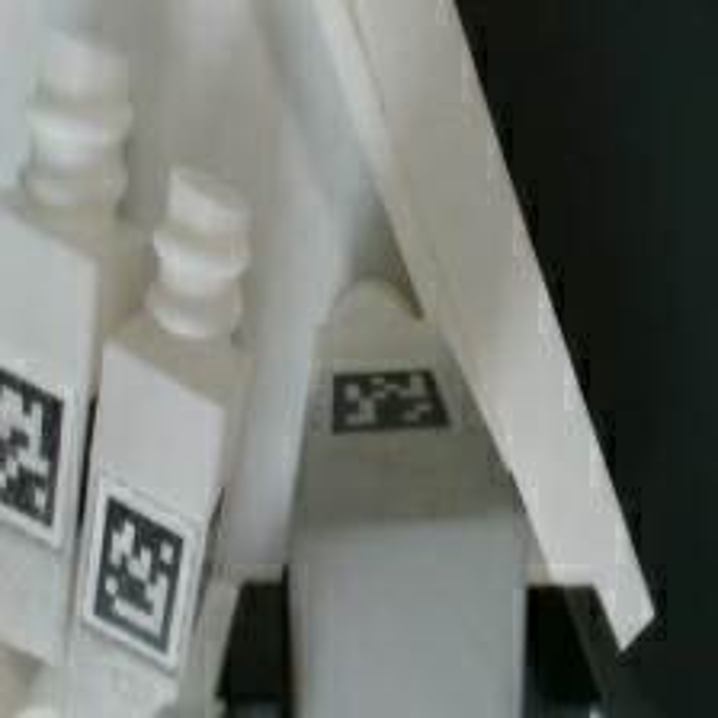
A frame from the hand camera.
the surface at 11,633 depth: 5.3 in
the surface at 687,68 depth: 5.6 in
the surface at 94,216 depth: 5.0 in
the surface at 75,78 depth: 4.9 in
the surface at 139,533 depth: 5.1 in
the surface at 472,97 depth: 4.6 in
